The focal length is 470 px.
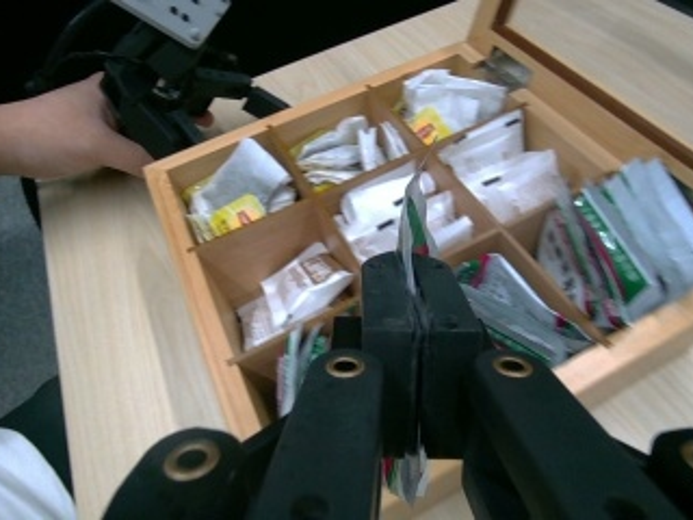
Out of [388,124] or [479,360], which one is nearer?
[479,360]

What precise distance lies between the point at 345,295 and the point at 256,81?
11.70 inches

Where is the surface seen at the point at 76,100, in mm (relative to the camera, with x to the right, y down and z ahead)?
(-183, -108, 323)

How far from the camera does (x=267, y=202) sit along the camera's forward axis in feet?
0.903

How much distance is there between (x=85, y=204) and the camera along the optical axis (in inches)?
15.00

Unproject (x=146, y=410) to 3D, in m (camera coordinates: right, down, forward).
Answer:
(-0.115, 0.087, 0.274)

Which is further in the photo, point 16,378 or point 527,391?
point 16,378

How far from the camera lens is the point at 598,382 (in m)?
0.184

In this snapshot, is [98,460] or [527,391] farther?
[98,460]

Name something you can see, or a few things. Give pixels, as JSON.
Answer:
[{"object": "thin tea packet", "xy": [410, 222]}]

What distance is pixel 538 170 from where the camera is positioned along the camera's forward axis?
0.265m

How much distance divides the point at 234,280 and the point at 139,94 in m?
0.141

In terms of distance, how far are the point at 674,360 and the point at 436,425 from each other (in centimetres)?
23.8

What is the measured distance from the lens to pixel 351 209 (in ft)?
0.853

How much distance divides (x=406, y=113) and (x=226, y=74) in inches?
5.89

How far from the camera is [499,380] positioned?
0.068m

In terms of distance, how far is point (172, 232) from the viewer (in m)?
0.252

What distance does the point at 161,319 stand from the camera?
0.309 metres
